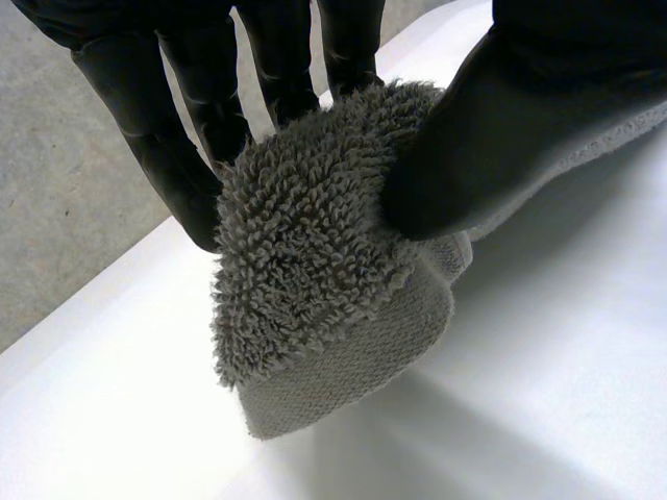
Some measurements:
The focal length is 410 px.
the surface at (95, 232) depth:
639 mm
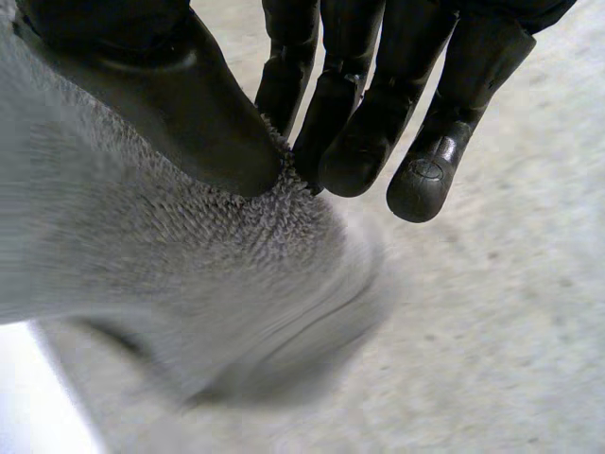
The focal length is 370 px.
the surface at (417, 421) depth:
493 mm
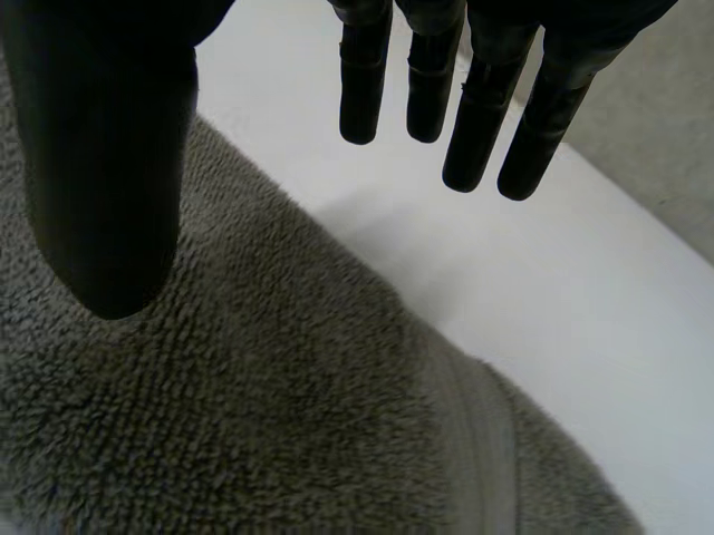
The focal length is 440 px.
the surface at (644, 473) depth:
270 mm
